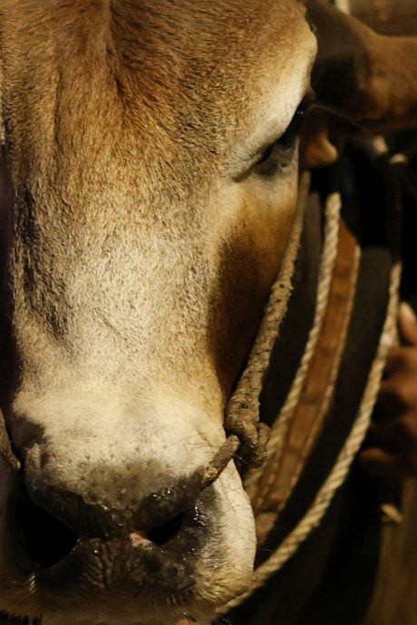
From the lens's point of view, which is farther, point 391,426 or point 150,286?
point 391,426

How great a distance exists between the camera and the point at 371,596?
6.56ft

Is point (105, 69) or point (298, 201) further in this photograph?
point (298, 201)

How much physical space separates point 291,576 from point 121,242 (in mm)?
697

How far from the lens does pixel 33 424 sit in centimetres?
134

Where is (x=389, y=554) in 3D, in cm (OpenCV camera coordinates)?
(26, 34, 202)

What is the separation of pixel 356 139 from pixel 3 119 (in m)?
0.59

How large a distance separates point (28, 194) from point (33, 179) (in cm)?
2

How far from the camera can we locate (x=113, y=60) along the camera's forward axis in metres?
1.45

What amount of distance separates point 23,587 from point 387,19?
36.8 inches

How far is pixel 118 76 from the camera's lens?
1.44 m

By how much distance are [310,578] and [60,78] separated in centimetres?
82

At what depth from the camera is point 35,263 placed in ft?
4.66

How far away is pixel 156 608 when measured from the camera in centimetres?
141

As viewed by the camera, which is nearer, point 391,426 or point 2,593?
point 2,593

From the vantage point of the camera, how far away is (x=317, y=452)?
1830mm

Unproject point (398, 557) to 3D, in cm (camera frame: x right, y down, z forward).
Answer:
(27, 35, 204)

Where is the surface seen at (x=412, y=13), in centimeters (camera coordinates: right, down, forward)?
(28, -41, 188)

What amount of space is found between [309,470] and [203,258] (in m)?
0.49

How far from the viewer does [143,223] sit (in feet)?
4.60

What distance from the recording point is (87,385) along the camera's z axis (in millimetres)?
1342
